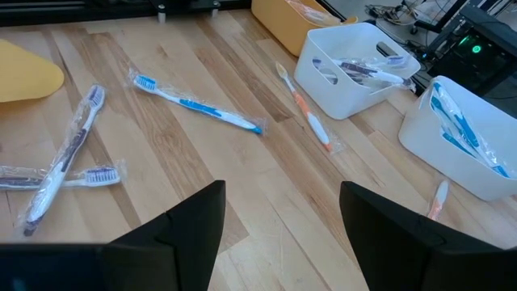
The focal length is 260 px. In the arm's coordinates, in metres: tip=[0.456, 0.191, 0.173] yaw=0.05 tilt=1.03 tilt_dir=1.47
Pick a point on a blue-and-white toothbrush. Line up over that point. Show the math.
Blue-and-white toothbrush: pixel (146, 83)
Going straight down, the gripper lands at: (221, 279)
Offset right in the picture ~ -0.122 m
Offset up in the picture ~ 0.224 m
Picture right, in the arm's axes = (cos(yaw), sin(yaw)) = (cos(0.05), sin(0.05)) = (0.999, 0.050)
Picture up, in the arm's axes = (-sin(yaw), cos(yaw)) = (-0.050, 0.999)
Move = offset right * picture right + offset up * picture up = -0.122 * (0.999, 0.050) + 0.224 * (-0.050, 0.999) = (-0.133, 0.218) m
Target = tip + move = (0.456, 0.191) + (-0.133, 0.218) = (0.323, 0.409) m
Length of the move = sqrt((-0.133)**2 + 0.218**2) = 0.255 m
Lined up before the move (within 0.02 m)? 0.255 >= 0.02, so no
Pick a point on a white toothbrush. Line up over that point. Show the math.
White toothbrush: pixel (52, 180)
Going straight down, the gripper lands at: (221, 279)
Offset right in the picture ~ -0.168 m
Offset up in the picture ~ 0.070 m
Picture right, in the arm's axes = (cos(yaw), sin(yaw)) = (cos(0.05), sin(0.05)) = (0.999, 0.050)
Picture up, in the arm's axes = (-sin(yaw), cos(yaw)) = (-0.050, 0.999)
Move = offset right * picture right + offset up * picture up = -0.168 * (0.999, 0.050) + 0.070 * (-0.050, 0.999) = (-0.171, 0.062) m
Target = tip + move = (0.456, 0.191) + (-0.171, 0.062) = (0.285, 0.253) m
Length of the move = sqrt((-0.171)**2 + 0.062**2) = 0.182 m
Lined up before the move (within 0.02 m)? 0.182 >= 0.02, so no
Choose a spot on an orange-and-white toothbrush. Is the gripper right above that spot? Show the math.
Orange-and-white toothbrush: pixel (313, 120)
Going straight down, the gripper lands at: (221, 279)
Offset right in the picture ~ 0.122 m
Offset up in the picture ~ 0.228 m
Picture right, in the arm's axes = (cos(yaw), sin(yaw)) = (cos(0.05), sin(0.05)) = (0.999, 0.050)
Picture up, in the arm's axes = (-sin(yaw), cos(yaw)) = (-0.050, 0.999)
Move = offset right * picture right + offset up * picture up = 0.122 * (0.999, 0.050) + 0.228 * (-0.050, 0.999) = (0.110, 0.234) m
Target = tip + move = (0.456, 0.191) + (0.110, 0.234) = (0.566, 0.425) m
Length of the move = sqrt(0.110**2 + 0.234**2) = 0.259 m
Lined up (within 0.02 m)? 0.259 >= 0.02, so no
